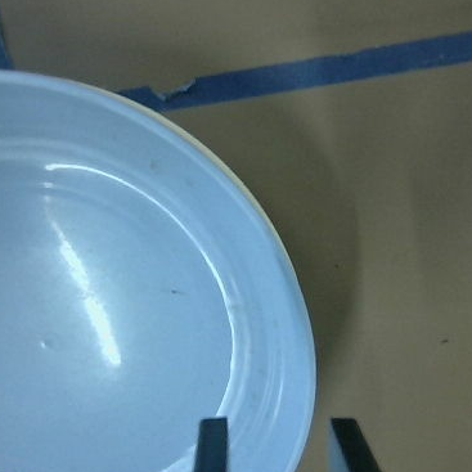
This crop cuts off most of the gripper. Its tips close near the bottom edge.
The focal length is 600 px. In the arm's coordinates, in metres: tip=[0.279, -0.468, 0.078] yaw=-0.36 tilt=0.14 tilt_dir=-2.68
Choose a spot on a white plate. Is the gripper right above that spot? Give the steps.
White plate: at (55, 286)
Going straight down, the gripper lands at: (281, 375)
Error right in the image ≈ -0.087 m
Error up in the image ≈ 0.026 m
Image right, in the arm's axes = (cos(yaw), sin(yaw)) = (cos(-0.36), sin(-0.36)) = (0.936, -0.352)
Image up, in the arm's axes = (-sin(yaw), cos(yaw)) = (0.352, 0.936)
Move = error right × image right + error up × image up = -0.087 × (0.936, -0.352) + 0.026 × (0.352, 0.936) = (-0.072, 0.055) m
New position = tip + move = (0.279, -0.468) + (-0.072, 0.055) = (0.207, -0.413) m
Distance to move = √((-0.072)² + 0.055²) = 0.091 m
Lined up (within 0.02 m)? 0.091 ≥ 0.02, so no
